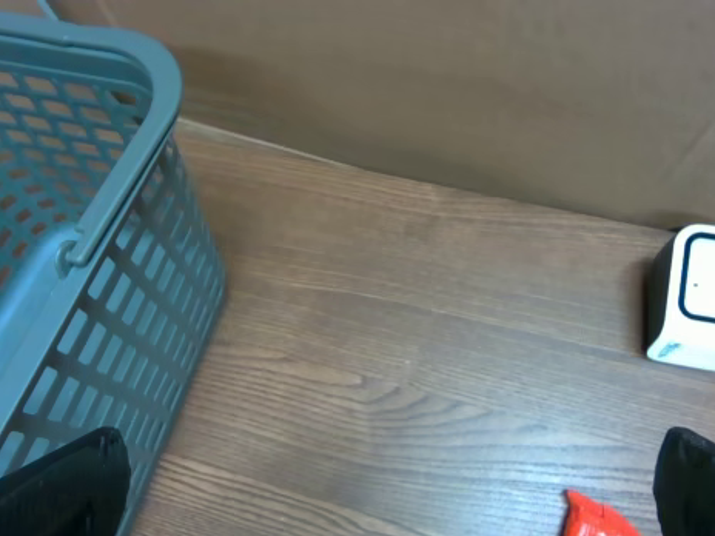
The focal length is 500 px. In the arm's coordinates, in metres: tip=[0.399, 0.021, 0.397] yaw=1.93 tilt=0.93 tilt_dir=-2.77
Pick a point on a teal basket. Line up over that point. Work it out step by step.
Teal basket: at (59, 270)
Spot straight below the gripper: (384, 519)
Error right in the picture ≈ -0.185 m
Error up in the picture ≈ 0.117 m
Picture right, in the arm's axes = (cos(yaw), sin(yaw)) = (cos(1.93), sin(1.93)) = (-0.352, 0.936)
Picture up, in the arm's axes = (-sin(yaw), cos(yaw)) = (-0.936, -0.352)
Move = error right · picture right + error up · picture up = -0.185 · (-0.352, 0.936) + 0.117 · (-0.936, -0.352) = (-0.044, -0.214) m
New position = tip + move = (0.399, 0.021) + (-0.044, -0.214) = (0.355, -0.193) m
Distance to move = √((-0.044)² + (-0.214)²) = 0.218 m
Lined up already (within 0.02 m)? 0.218 ≥ 0.02, so no
